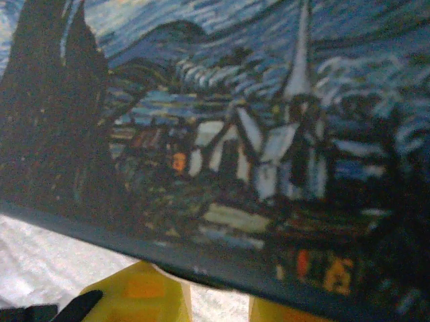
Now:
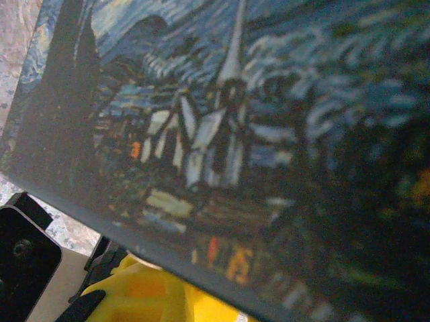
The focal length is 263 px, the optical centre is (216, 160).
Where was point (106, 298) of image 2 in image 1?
on the gripper
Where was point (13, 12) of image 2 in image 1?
out of view
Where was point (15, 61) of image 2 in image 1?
out of view
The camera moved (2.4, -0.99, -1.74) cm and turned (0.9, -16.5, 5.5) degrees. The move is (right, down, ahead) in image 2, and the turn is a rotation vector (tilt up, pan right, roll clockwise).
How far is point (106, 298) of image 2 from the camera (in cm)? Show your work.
In image 1: it moves with the camera, so can't triangulate
Estimated depth ≈ 6.0 cm
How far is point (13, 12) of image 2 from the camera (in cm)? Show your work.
In image 1: out of view, so can't triangulate
Estimated depth ≈ 36.6 cm
